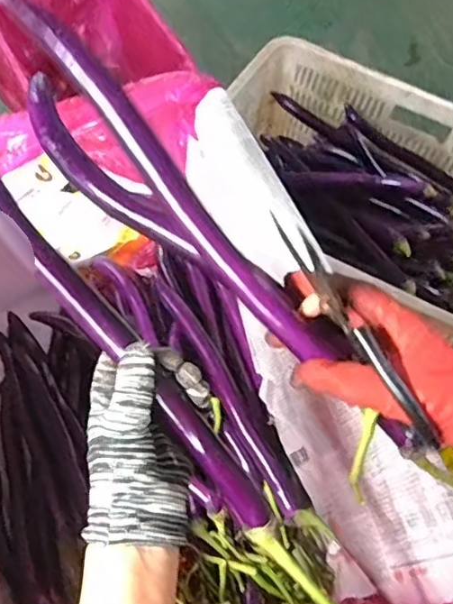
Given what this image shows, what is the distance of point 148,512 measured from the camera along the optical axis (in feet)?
1.18

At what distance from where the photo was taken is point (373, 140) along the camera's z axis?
112.5 cm

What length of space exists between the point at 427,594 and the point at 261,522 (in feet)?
0.52

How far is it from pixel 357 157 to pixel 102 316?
79.6 cm

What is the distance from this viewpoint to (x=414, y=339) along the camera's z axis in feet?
1.22

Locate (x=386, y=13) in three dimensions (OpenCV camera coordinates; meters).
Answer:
(0.485, -0.888, 2.096)

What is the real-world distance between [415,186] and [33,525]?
79.1cm

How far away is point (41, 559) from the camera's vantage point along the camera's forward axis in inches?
25.37

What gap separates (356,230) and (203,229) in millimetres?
666

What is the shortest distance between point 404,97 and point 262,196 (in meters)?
0.59

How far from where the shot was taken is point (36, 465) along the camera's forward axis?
711 mm

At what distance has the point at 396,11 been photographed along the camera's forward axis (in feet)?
7.26

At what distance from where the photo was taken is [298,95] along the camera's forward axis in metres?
1.17

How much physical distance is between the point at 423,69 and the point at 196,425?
1889mm

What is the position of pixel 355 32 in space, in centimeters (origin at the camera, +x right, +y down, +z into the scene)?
(38.3, -82.5, 206.0)

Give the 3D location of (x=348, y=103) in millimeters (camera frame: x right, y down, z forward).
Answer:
(204, -338, 1137)

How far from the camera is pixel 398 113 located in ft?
3.62

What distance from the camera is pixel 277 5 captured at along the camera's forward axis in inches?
84.32
